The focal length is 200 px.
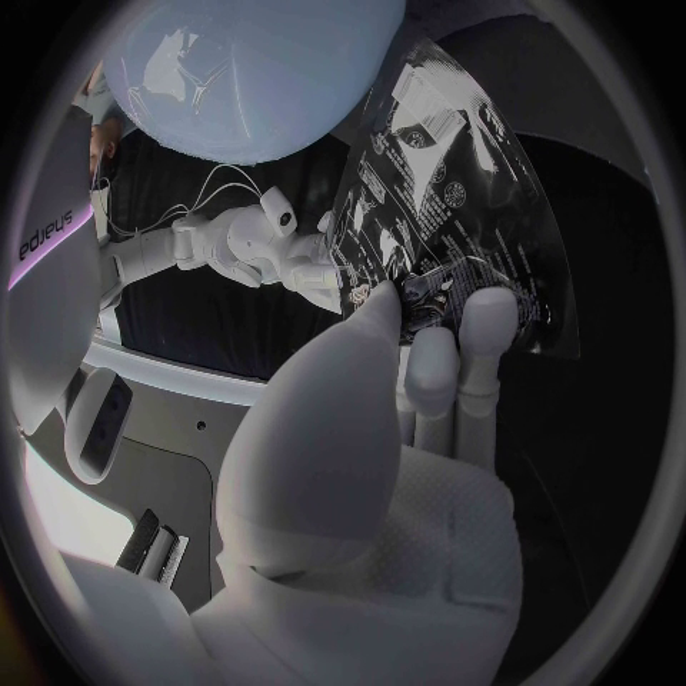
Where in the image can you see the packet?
[445,200]

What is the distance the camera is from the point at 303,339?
1.439 meters

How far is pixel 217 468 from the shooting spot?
1.179 meters
